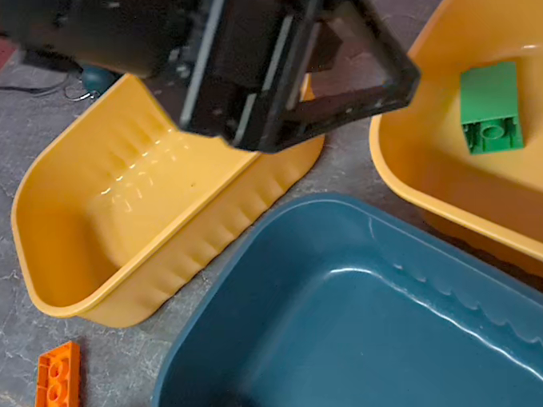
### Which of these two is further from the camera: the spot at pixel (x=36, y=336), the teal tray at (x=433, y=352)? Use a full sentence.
Between the teal tray at (x=433, y=352) and the spot at pixel (x=36, y=336), the one that lies farther from the camera is the spot at pixel (x=36, y=336).

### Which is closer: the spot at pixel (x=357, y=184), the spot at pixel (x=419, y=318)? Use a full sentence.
Depth-wise, of the spot at pixel (x=357, y=184) and the spot at pixel (x=419, y=318), the nearer is the spot at pixel (x=419, y=318).

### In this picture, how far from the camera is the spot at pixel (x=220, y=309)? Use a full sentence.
Relative to the camera, the spot at pixel (x=220, y=309) sits at a depth of 30.6 centimetres.

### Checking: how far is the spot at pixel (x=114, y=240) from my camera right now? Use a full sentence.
Relative to the camera, the spot at pixel (x=114, y=240) sits at a depth of 45.2 centimetres.

